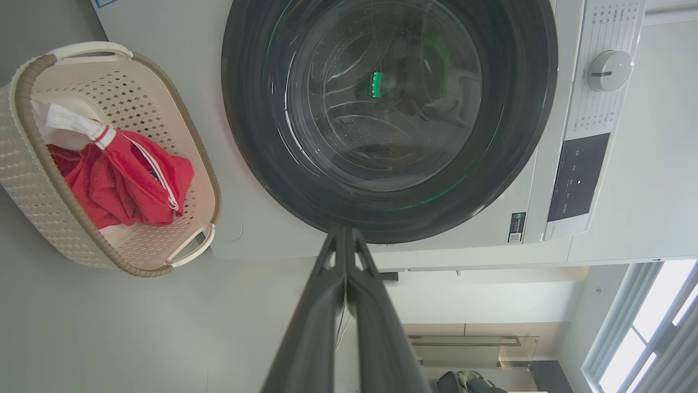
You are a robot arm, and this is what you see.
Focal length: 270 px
- Depth reading at the surface at (272, 180)? In centimeters, please. Just the number.
= 44.3
- Of the surface at (220, 148) and the surface at (465, 41), is the latter farther from the camera?
= No.
- Which is the more distant of the surface at (202, 264) and the surface at (645, 96)?
= surface at (202, 264)
- quick q: the surface at (492, 183) under 89cm from the cam?
= Yes.
- Measure how far the surface at (220, 148) and the surface at (492, 183) are from each other. In centimeters, please. Just the number.
= 46.1
- how far is the surface at (465, 41) from the surface at (202, 264) in real life
In centimeters, please. Just the number.
= 67.3
- Camera-to-surface at (433, 87) range? In centimeters, please. Just the number.
= 42.4
